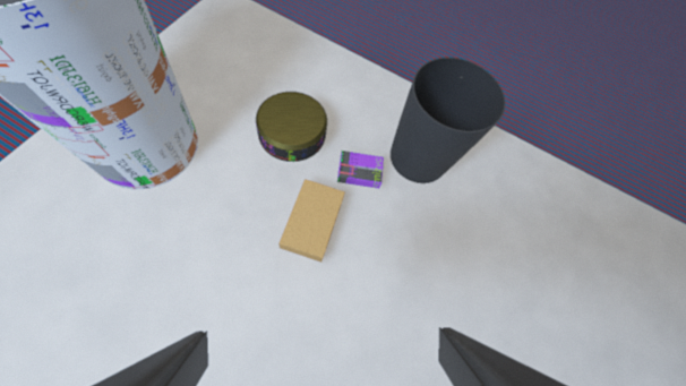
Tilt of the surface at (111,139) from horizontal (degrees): 88 deg
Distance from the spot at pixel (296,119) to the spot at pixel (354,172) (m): 0.09 metres
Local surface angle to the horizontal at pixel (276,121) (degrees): 0 deg
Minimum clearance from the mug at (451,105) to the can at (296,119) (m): 0.08 metres
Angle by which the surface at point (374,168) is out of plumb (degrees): 90 deg
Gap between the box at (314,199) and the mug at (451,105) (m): 0.08 metres
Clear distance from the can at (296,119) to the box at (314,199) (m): 0.03 metres
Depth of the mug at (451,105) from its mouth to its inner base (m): 0.11 metres
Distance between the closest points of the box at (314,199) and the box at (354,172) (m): 0.02 metres
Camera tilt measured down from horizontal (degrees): 64 deg
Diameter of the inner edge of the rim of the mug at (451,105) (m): 0.09 metres
